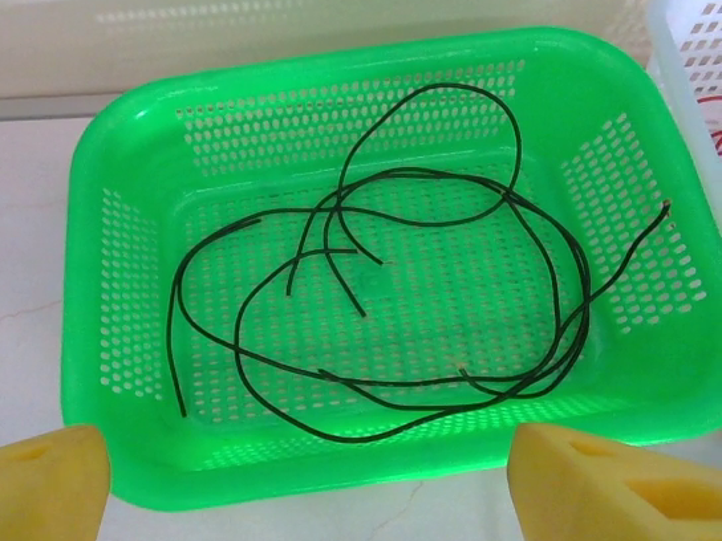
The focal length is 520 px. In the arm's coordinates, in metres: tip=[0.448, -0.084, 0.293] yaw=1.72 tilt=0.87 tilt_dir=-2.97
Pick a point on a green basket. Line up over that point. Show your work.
Green basket: pixel (271, 471)
Where the gripper would land: (318, 477)
Offset right in the picture ~ -0.024 m
Offset up in the picture ~ 0.004 m
Picture right, in the arm's axes = (cos(yaw), sin(yaw)) = (cos(1.72), sin(1.72)) = (-0.149, 0.989)
Picture up, in the arm's axes = (-sin(yaw), cos(yaw)) = (-0.989, -0.149)
Move = offset right * picture right + offset up * picture up = -0.024 * (-0.149, 0.989) + 0.004 * (-0.989, -0.149) = (0.000, -0.024) m
Target = tip + move = (0.448, -0.084) + (0.000, -0.024) = (0.448, -0.108) m
Distance to move = sqrt(0.000**2 + (-0.024)**2) = 0.024 m
Lined up already (within 0.02 m)? 0.024 >= 0.02, so no
